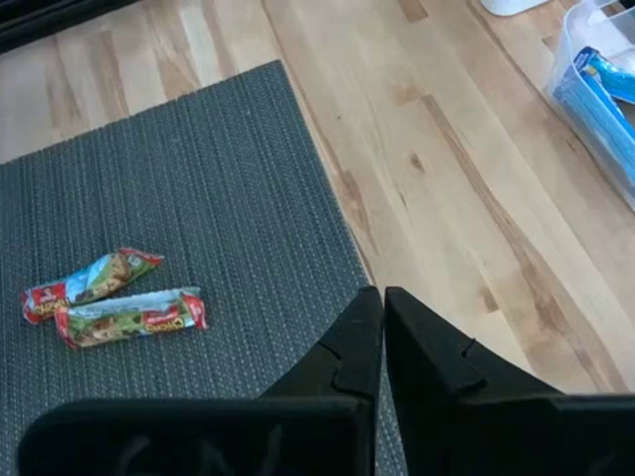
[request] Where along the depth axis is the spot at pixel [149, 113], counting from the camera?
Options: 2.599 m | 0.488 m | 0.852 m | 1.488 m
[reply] 0.488 m
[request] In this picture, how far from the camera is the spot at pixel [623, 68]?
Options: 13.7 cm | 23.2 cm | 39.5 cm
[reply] 39.5 cm
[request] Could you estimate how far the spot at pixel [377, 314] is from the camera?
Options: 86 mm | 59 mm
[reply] 86 mm
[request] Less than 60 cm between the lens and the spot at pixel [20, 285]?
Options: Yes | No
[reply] Yes
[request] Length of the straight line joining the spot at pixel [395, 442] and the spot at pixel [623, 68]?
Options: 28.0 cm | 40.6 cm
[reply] 40.6 cm
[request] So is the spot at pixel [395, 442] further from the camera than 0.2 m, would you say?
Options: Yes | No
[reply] Yes
